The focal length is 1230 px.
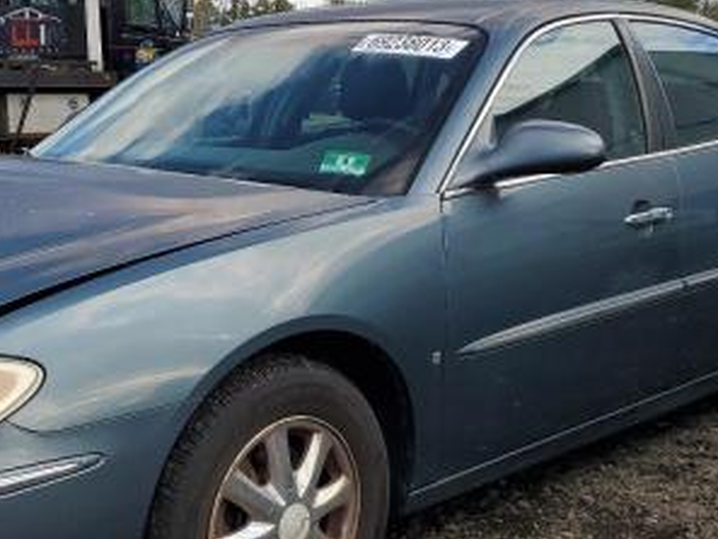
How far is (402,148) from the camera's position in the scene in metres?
3.18

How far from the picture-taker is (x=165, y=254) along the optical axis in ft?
8.35

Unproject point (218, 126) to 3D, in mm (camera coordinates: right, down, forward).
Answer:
(-401, -407, 3512)

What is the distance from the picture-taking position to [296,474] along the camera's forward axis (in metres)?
2.70

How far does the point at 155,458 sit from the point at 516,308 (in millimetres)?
1195

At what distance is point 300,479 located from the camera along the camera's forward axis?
2.70m

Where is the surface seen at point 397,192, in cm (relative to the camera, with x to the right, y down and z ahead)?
(9, -19, 304)

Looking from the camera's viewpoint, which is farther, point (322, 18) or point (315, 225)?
point (322, 18)

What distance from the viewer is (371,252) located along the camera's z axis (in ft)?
9.40

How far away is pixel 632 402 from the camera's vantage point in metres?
3.78

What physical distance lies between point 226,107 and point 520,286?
1012 mm

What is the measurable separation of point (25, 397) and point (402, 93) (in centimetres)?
152

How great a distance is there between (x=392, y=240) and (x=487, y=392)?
1.71 ft

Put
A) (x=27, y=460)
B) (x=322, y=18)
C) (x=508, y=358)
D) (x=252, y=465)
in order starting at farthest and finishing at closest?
1. (x=322, y=18)
2. (x=508, y=358)
3. (x=252, y=465)
4. (x=27, y=460)

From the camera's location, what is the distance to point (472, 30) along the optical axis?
353 centimetres

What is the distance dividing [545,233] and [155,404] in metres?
1.36

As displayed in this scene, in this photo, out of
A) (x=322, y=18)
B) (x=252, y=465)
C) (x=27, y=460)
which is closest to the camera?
(x=27, y=460)

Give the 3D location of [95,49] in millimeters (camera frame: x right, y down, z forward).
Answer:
(-3128, -2616, 14495)

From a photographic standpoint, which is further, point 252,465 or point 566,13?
point 566,13

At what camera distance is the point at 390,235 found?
2.93 m

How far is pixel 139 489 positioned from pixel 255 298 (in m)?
0.48

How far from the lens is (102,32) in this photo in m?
14.6

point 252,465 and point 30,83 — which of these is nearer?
point 252,465
